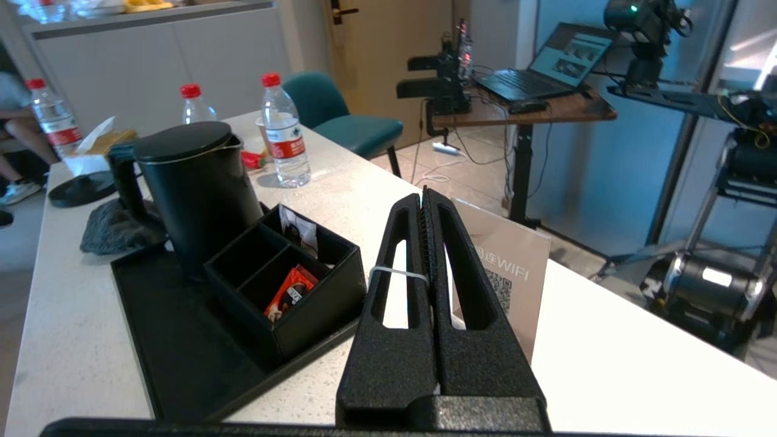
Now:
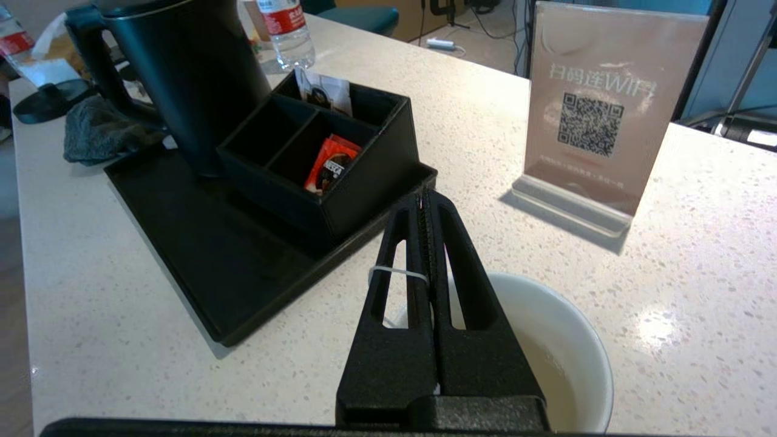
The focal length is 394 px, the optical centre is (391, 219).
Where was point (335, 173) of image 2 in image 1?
[293, 300]
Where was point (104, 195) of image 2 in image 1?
[105, 286]
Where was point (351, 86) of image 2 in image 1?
[317, 228]
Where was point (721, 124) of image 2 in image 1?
[679, 259]
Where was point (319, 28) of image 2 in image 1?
[320, 148]
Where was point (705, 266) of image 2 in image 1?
[578, 420]
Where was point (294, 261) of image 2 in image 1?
[248, 373]
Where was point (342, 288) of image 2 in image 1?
[281, 403]
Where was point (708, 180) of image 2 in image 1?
[600, 338]
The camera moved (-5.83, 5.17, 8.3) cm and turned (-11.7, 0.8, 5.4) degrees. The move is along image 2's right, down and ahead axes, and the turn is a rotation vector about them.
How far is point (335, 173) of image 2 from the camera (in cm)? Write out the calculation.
Match in image 1: (293, 300)
Lens distortion: small
Without the rotation = (293, 300) rotated by (11.7, -0.8, -5.4) degrees = (294, 228)
Parallax in y = 228 − 173 = 55 px
Pixels from centre = 228 − 219 = 9 px
Depth = (focal length × move down − pixels from centre × move ahead) / parallax = (394 × 5.17 − 9 × 8.3) / 55 = (2036.98 − 74.7) / 55 = 1962.28 / 55 = 35.7 cm
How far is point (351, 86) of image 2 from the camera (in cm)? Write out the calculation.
Match in image 1: (317, 228)
Lens distortion: small
Without the rotation = (317, 228) rotated by (11.7, -0.8, -5.4) degrees = (308, 154)
Parallax in y = 154 − 86 = 68 px
Pixels from centre = 154 − 219 = -65 px
Depth = (focal length × move down − pixels from centre × move ahead) / parallax = (394 × 5.17 − (-65) × 8.3) / 68 = (2036.98 − (-539.5)) / 68 = 2576.48 / 68 = 37.9 cm
